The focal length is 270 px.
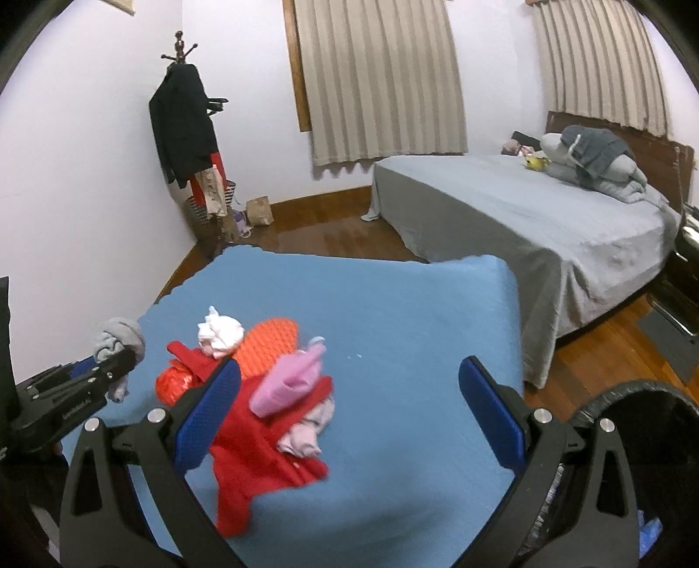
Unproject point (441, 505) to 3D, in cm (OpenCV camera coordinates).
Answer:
(6.6, 16.0, 13.8)

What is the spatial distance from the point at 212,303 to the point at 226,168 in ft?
7.259

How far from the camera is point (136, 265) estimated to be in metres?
1.013

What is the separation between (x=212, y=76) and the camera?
1.573 metres

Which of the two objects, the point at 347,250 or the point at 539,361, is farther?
the point at 347,250

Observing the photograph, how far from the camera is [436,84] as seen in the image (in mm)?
1931

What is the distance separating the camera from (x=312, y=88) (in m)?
1.816

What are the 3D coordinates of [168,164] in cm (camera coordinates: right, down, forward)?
(-116.5, -78.0, 128.3)

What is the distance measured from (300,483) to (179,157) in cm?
169.3

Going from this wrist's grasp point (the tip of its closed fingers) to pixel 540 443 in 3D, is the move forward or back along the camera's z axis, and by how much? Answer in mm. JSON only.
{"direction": "back", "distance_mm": 79}

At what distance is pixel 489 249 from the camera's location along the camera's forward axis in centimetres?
81.5

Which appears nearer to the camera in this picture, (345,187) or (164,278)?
(164,278)

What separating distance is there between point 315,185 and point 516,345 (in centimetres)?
239.5

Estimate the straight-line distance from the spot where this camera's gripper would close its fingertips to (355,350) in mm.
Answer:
163

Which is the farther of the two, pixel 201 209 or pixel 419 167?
pixel 201 209

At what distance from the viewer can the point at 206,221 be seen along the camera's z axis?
65.69 inches

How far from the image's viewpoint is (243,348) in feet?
0.829

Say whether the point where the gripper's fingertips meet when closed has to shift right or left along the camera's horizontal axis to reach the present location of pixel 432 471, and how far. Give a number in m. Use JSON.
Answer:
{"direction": "right", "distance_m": 0.062}

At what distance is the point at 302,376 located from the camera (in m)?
0.183

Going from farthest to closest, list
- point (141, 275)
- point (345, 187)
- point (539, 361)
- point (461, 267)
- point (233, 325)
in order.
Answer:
point (345, 187) > point (141, 275) > point (539, 361) > point (461, 267) > point (233, 325)

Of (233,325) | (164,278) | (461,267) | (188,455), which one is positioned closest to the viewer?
(188,455)

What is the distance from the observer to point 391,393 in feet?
0.777

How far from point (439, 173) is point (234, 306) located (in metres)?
1.256

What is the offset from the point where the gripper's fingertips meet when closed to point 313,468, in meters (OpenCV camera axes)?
(-0.029, 0.100, 0.037)

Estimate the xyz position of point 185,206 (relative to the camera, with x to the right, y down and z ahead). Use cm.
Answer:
(-122.6, -59.2, 164.7)

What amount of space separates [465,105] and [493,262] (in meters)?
2.654

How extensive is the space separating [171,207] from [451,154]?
255.9 cm
